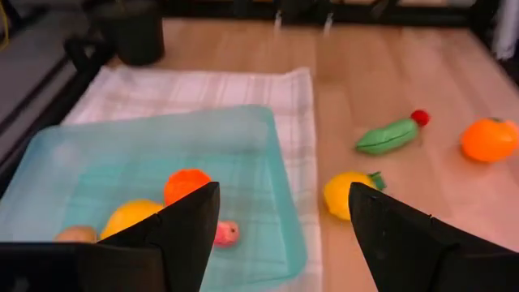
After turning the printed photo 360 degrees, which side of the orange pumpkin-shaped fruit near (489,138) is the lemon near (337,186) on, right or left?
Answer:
left
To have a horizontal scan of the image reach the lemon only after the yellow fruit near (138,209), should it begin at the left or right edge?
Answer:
left
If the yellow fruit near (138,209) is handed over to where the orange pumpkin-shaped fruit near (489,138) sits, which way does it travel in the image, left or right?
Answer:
right
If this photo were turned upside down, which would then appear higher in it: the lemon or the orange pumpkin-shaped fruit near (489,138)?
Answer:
the lemon
